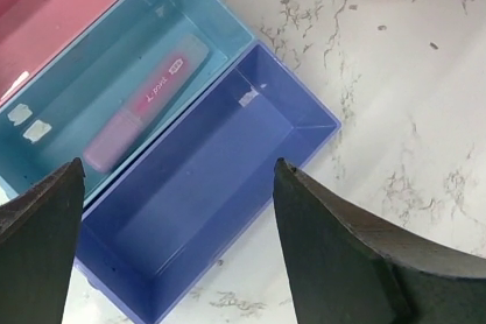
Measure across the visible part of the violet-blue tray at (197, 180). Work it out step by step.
Physical size ≈ 16.5 cm
Edges: (102, 290), (296, 78)
Apparent size = √((296 − 102)² + (290 − 78)²) = 287 px
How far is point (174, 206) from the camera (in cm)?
32.8
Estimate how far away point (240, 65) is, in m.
0.32
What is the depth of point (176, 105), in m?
0.33
